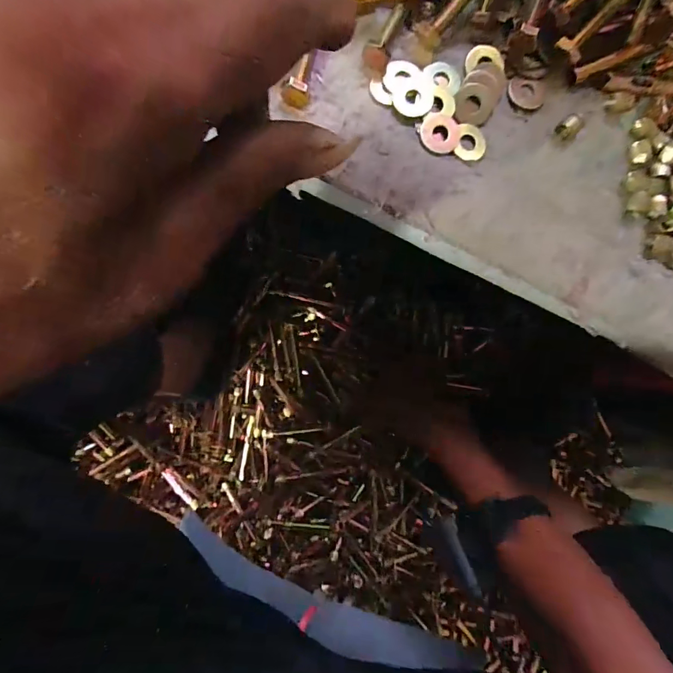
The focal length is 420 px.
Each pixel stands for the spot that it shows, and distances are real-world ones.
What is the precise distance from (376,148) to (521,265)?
0.115 m

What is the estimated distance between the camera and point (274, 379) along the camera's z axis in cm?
60.5

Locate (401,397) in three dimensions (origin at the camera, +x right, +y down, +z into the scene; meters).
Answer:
(0.094, 0.088, 0.613)

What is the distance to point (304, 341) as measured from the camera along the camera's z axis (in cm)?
61.1

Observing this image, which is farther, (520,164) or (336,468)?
(336,468)

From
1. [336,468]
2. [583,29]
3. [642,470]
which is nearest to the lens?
[583,29]

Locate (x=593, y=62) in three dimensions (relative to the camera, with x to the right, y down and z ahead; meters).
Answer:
(0.161, -0.172, 0.265)

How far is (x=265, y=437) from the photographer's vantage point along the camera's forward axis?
60.2cm

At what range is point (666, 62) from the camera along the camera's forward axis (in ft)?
0.870

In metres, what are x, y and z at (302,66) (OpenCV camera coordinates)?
(-0.020, -0.160, 0.251)

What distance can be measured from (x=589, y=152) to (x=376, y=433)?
17.02 inches

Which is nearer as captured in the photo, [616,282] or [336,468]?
[616,282]

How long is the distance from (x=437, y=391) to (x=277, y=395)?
234mm

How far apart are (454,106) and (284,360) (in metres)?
0.415

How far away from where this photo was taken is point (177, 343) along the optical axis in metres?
0.634

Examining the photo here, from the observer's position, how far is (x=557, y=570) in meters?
0.325

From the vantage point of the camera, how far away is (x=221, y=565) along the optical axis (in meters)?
0.432

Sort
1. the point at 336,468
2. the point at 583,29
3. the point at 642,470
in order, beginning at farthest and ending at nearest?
the point at 642,470, the point at 336,468, the point at 583,29

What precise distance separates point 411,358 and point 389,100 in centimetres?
40.5

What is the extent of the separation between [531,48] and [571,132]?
5.9 centimetres

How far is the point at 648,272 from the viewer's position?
266mm

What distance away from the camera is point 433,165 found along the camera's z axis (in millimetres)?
255
